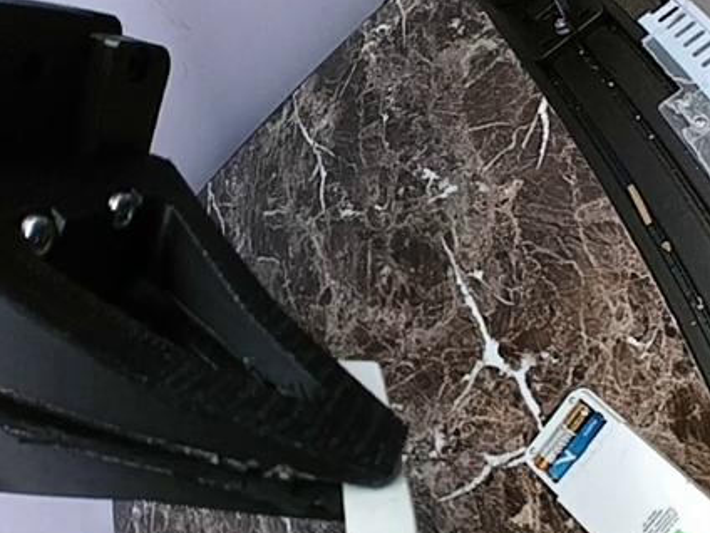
Operator: depth from camera for the spot at [49, 361]
Robot: about 0.066 metres
Operator: How far off is the spot at [442, 258] from whoever took this picture?
Robot: about 0.409 metres
Operator: camera to the spot at [565, 421] distance pls
Robot: about 0.289 metres
